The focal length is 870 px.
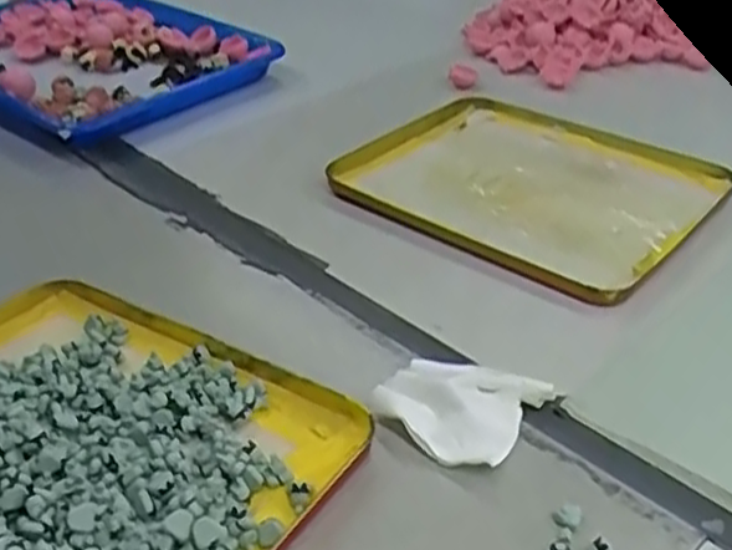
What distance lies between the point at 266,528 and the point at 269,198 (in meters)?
0.34

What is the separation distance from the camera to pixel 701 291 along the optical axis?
0.54 m

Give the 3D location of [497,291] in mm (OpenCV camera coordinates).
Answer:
(84, 11, 554)

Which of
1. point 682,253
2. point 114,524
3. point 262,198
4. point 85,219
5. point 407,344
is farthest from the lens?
point 85,219

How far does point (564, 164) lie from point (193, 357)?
1.092 ft

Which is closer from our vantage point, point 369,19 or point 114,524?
point 114,524

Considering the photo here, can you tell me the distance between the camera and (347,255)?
57.0cm

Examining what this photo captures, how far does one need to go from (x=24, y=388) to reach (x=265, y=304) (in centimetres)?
15.4

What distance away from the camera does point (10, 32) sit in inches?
33.07

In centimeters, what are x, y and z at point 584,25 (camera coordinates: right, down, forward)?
(21.5, -24.4, 84.7)

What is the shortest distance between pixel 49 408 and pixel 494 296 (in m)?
0.27

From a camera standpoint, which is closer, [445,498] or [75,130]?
[445,498]

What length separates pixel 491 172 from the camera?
652 millimetres

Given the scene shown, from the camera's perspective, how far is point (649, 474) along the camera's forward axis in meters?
0.41

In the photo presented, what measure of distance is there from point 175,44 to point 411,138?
291 millimetres

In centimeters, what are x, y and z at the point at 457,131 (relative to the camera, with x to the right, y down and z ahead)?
(7.6, -11.9, 71.8)

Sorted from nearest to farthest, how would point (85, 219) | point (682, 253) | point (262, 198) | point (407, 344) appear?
point (407, 344), point (682, 253), point (262, 198), point (85, 219)

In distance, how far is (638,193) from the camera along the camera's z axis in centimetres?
61.8

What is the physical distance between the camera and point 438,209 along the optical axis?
609 millimetres

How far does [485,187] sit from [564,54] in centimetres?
25.7

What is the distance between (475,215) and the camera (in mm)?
598

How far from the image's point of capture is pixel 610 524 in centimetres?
38.1

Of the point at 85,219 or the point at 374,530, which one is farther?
the point at 85,219
